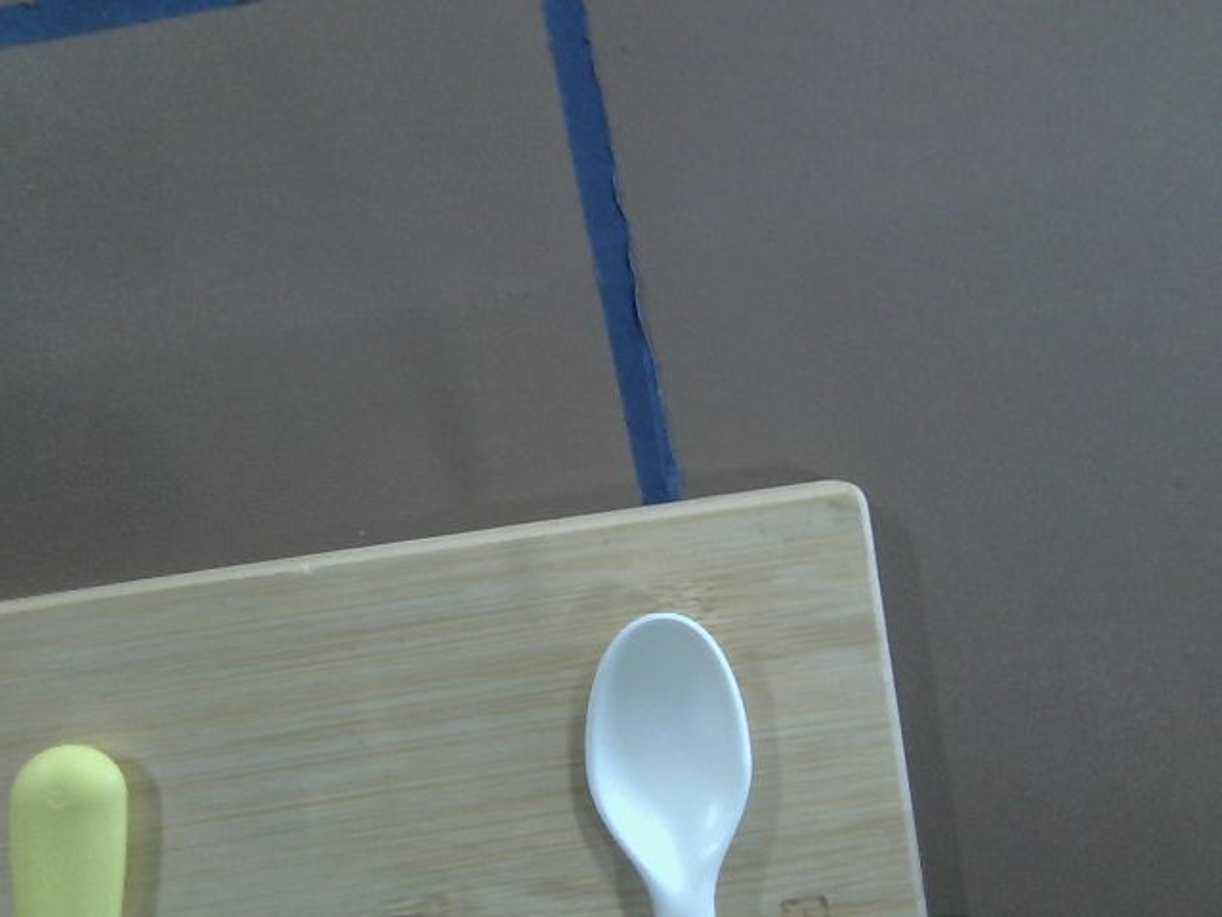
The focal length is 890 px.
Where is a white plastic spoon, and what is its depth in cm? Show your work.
Position in the image: (669, 744)
Edge pixels: (587, 765), (751, 765)
Span in pixels = 751 - 587 = 164 px
Physical span ≈ 3.4 cm
Depth = focal length * physical span / span in pixels = 890 * 3.4 / 164 = 18.5 cm
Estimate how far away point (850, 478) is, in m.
0.206
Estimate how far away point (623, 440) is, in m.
0.205
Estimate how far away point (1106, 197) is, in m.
0.210
